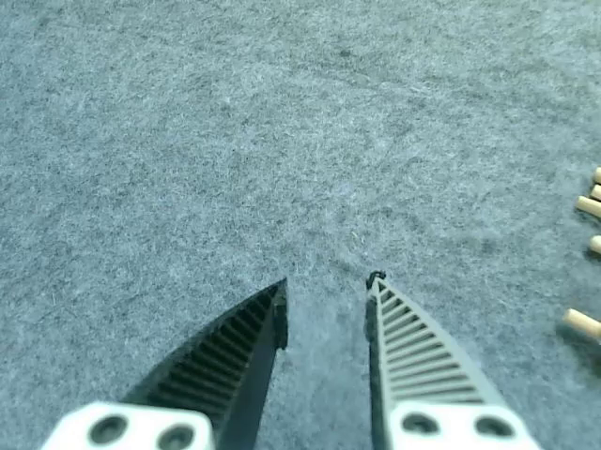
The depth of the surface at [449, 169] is 169 mm.
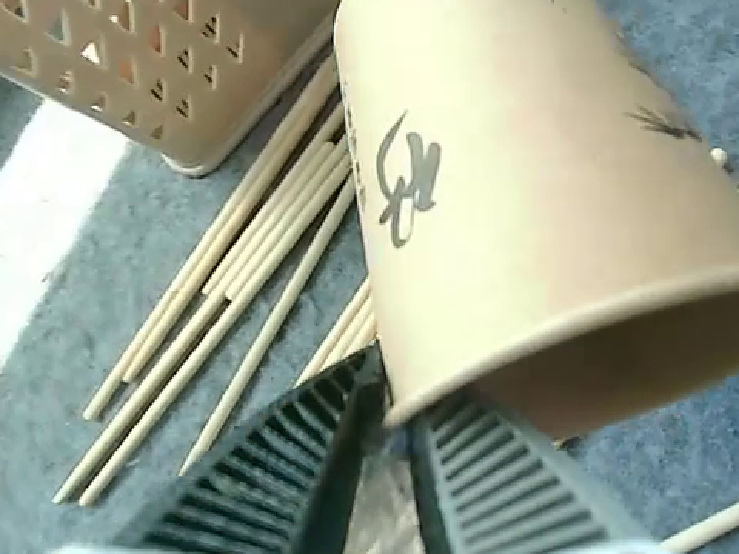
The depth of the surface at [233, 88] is 288 mm.
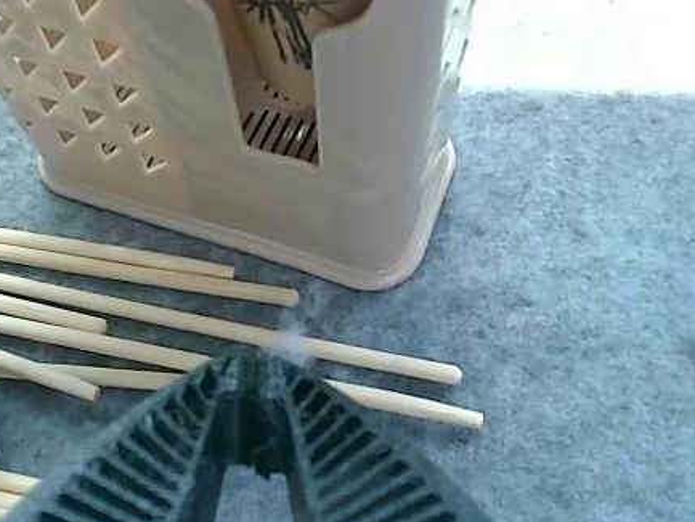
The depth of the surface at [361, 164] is 182 mm.
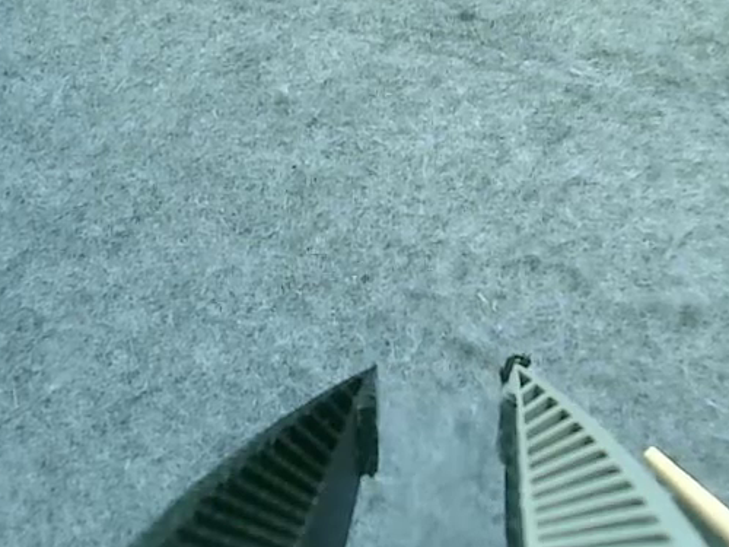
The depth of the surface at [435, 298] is 172 mm.
